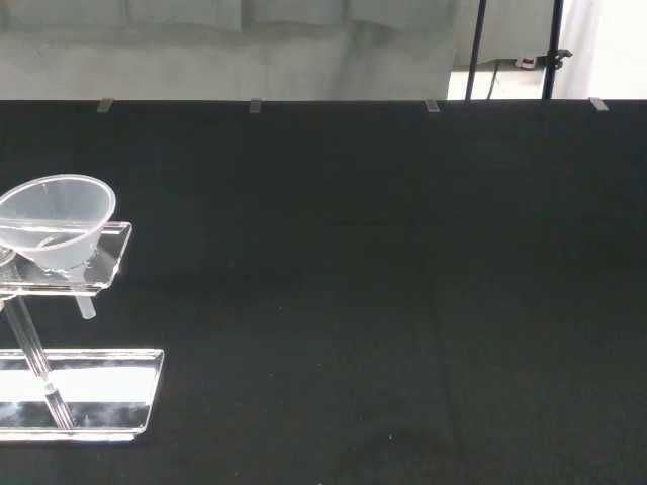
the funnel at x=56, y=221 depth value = 474 mm.
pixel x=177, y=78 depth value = 1286 mm.
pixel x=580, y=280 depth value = 712 mm.
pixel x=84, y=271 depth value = 449 mm.
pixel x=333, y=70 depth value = 1282 mm.
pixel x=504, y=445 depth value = 550 mm.
